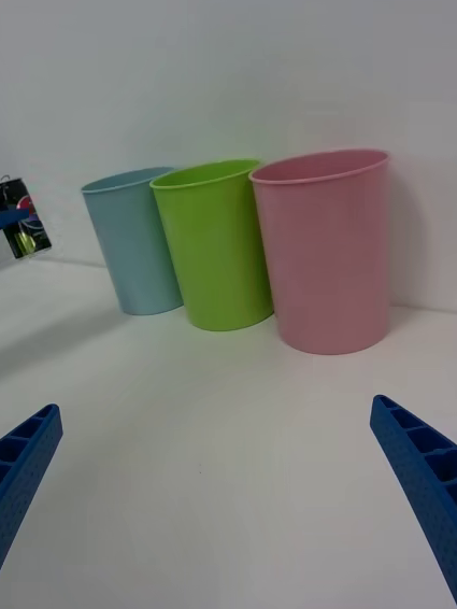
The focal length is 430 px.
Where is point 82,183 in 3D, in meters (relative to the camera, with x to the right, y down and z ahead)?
(-0.308, -0.255, 0.872)

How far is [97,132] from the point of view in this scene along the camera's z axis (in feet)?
2.51

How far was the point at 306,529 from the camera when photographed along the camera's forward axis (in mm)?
334

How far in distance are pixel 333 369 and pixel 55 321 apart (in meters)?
0.52

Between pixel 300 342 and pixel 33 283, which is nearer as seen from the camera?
pixel 300 342

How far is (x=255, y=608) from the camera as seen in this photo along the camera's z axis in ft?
0.97

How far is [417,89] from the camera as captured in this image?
1.433ft

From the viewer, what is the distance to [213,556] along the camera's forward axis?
328mm

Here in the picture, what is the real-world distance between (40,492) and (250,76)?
1.760 ft

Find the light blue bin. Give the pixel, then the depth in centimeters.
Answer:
[139, 242], 64.4 centimeters

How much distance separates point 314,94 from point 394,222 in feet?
0.61

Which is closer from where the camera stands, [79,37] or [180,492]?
[180,492]

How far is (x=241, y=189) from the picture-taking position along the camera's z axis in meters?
0.51

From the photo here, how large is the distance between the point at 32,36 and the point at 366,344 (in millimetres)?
765

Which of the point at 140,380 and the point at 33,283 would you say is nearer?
the point at 140,380

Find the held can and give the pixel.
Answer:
(27, 238)

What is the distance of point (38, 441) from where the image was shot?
130mm

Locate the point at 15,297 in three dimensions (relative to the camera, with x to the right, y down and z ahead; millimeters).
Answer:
(-474, -16, 921)

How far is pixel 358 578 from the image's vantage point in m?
0.30
